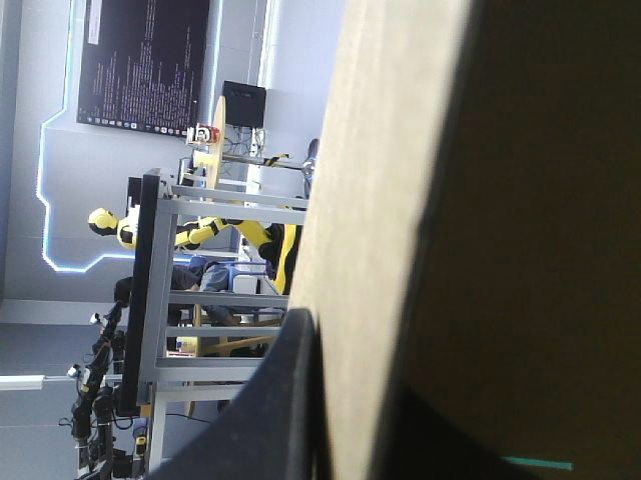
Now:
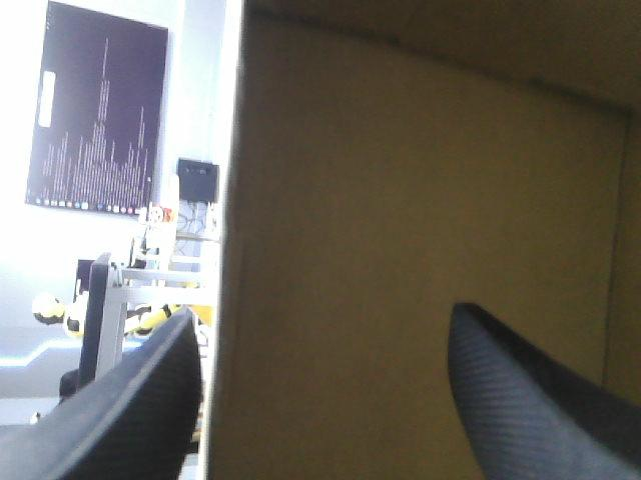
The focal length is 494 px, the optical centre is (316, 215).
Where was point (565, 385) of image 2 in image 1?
on the gripper
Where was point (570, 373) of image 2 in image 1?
on the gripper
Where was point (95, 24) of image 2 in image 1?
out of view
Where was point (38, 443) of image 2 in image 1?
on the gripper
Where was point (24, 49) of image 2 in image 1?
out of view
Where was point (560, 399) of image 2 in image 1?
on the gripper
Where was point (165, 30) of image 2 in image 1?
out of view
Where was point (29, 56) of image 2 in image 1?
out of view
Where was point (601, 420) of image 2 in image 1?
on the gripper
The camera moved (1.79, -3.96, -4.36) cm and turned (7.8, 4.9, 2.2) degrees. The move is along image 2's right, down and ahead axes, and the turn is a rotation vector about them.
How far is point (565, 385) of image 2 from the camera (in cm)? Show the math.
Match in image 1: it moves with the camera, so can't triangulate
Depth ≈ 8.0 cm
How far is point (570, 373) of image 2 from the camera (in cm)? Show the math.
Match in image 1: it moves with the camera, so can't triangulate
Depth ≈ 8.5 cm
